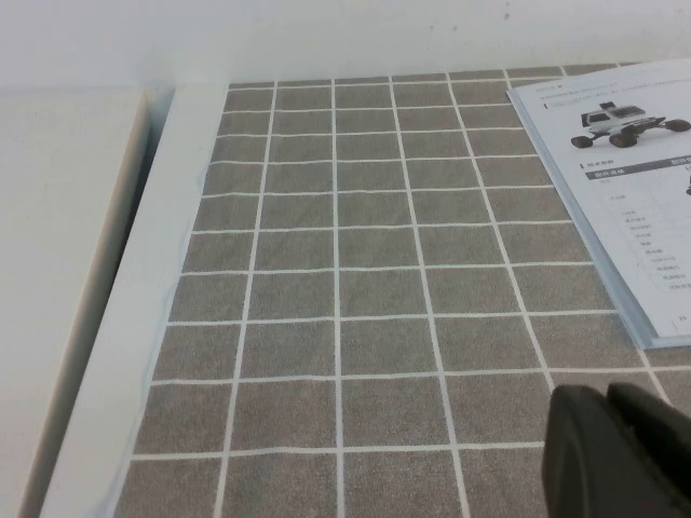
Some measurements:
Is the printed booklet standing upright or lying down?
Lying down flat

Can you tell how far the point at (255,326) is from the camera (inches)? No need to be exact. Just the number.
14

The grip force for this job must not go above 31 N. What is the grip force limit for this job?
31 N

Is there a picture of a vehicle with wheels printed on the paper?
Yes, there is.

Work out how far the booklet at (626,185) is from the camera's viewpoint. Measure in inches. No need to be exact. Just the number.
17

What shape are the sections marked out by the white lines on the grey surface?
They are four-sided, like rectangles.

What's the z-distance of the point at (403,366) from the camera (inches)? No need to be exact. Just the number.
13

